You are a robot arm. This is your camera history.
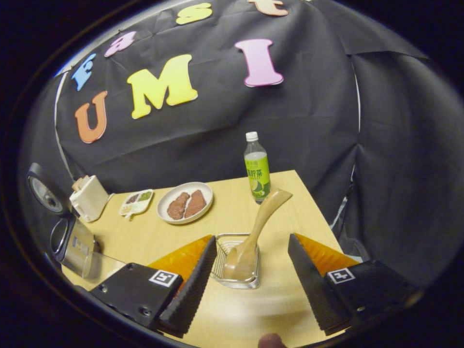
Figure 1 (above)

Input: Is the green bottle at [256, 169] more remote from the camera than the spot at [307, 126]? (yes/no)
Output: No
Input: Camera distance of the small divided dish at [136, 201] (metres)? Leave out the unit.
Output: 0.550
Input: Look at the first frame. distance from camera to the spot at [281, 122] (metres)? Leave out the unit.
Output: 0.614
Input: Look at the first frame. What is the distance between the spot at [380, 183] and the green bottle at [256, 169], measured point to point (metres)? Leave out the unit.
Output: 0.620
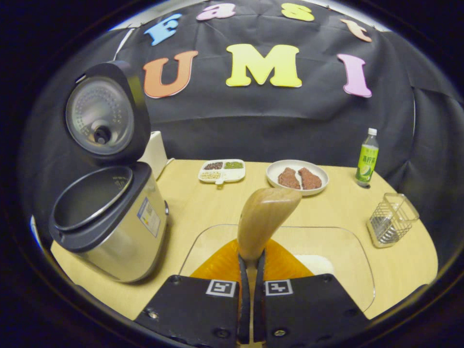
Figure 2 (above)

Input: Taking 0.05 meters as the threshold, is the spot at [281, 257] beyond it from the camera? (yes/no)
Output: Yes
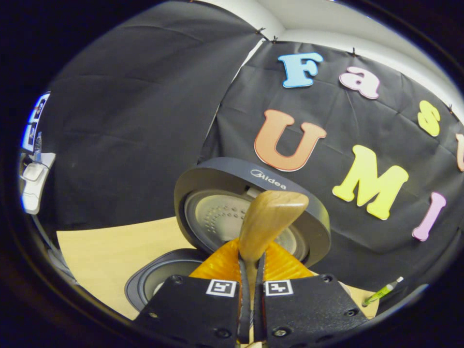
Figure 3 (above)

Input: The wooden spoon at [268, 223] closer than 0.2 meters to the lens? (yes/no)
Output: Yes
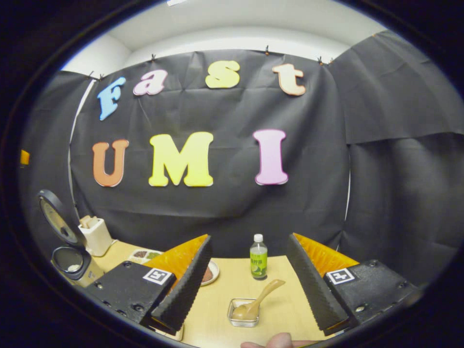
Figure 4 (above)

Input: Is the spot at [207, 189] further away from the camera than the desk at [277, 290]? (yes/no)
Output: Yes
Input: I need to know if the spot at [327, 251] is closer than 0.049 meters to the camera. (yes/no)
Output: No
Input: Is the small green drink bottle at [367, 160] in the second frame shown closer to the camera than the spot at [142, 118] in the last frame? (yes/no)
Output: Yes
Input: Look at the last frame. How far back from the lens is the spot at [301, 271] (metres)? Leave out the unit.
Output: 0.088
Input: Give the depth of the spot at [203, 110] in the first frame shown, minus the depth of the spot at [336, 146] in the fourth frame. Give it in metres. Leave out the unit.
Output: -0.097
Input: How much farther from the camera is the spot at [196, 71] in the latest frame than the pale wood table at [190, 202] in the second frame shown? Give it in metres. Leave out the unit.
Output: 0.347
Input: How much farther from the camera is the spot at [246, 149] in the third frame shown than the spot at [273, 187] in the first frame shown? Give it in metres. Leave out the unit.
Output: 0.265
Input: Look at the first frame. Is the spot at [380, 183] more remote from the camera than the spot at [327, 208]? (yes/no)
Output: No
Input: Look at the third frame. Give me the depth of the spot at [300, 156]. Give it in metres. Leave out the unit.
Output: 0.673
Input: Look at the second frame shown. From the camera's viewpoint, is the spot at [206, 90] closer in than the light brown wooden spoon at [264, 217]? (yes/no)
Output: No
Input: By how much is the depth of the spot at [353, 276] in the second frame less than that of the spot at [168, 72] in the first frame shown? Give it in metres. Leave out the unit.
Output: 0.379
